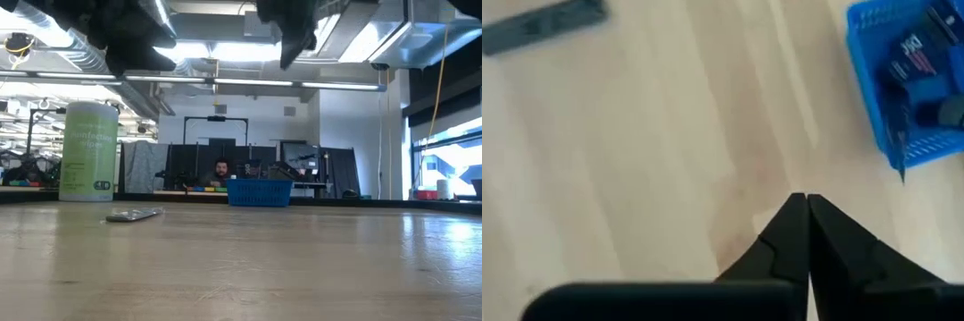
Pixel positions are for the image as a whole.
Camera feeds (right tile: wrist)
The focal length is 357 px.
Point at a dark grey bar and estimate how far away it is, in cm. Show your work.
Position in the image: (542, 23)
Opposite edges: (537, 9), (546, 38)
Apparent span = √((546 − 537)² + (38 − 9)²) = 30 px
Physical span ≈ 3.0 cm
Distance = focal length × physical span ÷ apparent span = 357 × 3.0 ÷ 30 = 35.7 cm
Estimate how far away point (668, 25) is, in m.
0.354
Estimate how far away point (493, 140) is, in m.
0.344
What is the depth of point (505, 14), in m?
0.341
